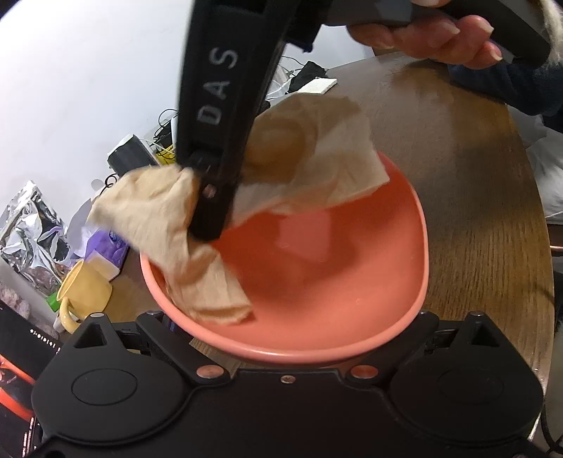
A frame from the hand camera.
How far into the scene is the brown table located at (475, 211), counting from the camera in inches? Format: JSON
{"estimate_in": 6.4}
